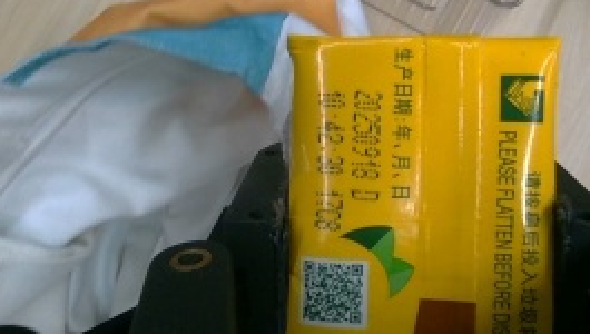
deeper object, pixel (101, 107) vs pixel (355, 332) = pixel (101, 107)
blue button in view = no
yellow drink carton position in the image = (430, 214)
